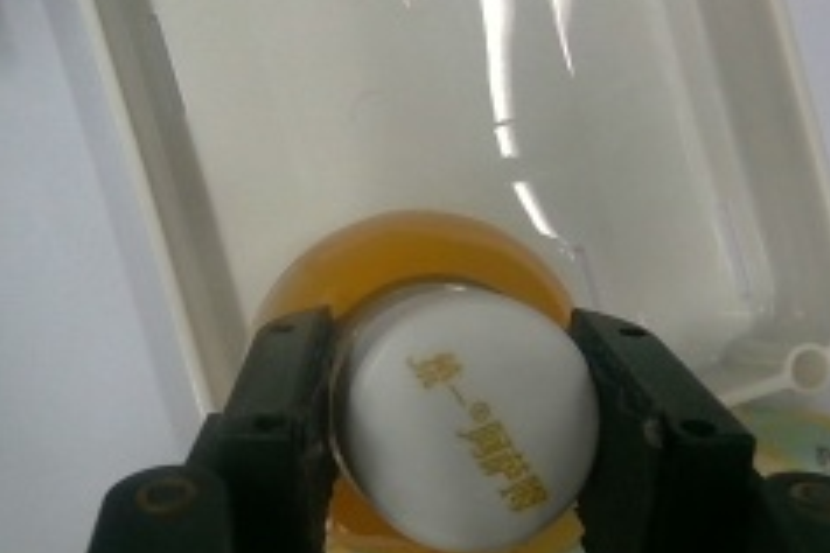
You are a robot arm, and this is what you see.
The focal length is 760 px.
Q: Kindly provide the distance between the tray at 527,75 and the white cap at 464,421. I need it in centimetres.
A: About 20.3 cm, straight-line.
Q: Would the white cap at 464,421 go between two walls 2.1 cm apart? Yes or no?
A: No.
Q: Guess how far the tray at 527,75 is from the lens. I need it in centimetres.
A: The depth is 26.1 cm.
